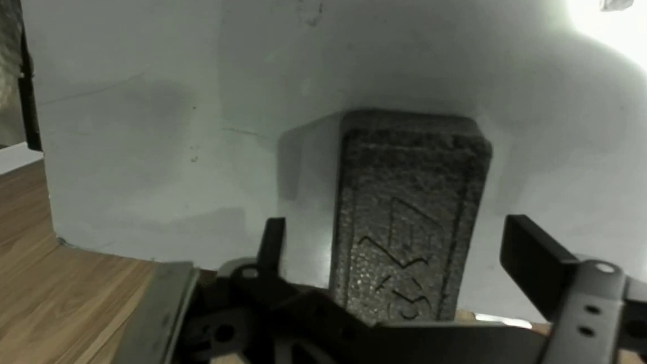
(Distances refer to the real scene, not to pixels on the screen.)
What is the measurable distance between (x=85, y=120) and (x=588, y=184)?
0.208 m

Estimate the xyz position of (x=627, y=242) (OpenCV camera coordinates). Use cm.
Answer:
(12.0, 2.4, 16.1)

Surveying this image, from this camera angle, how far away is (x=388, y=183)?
13.3 cm

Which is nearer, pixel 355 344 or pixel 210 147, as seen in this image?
pixel 355 344

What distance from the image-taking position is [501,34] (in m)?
0.145

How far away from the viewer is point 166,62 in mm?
166

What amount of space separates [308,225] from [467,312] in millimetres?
80

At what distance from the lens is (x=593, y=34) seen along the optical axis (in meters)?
0.142

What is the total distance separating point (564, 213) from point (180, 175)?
159 mm

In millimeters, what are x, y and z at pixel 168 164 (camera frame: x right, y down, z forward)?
(-68, -8, 179)

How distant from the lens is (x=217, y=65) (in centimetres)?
16.3

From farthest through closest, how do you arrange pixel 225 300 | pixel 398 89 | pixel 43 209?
pixel 43 209, pixel 398 89, pixel 225 300

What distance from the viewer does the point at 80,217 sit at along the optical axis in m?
0.194

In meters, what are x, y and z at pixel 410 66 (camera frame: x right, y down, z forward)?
(0.032, -0.043, 0.153)

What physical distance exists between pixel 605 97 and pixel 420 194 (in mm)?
78

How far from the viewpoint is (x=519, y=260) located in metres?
0.149

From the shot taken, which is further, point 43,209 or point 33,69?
point 43,209

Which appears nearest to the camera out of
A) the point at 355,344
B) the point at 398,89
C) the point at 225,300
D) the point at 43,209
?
the point at 355,344

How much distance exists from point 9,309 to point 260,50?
1.963ft

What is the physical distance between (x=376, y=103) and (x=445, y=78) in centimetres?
2.7

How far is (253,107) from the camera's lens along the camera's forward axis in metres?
0.166

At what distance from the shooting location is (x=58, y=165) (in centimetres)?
18.8

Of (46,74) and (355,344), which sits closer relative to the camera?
(355,344)
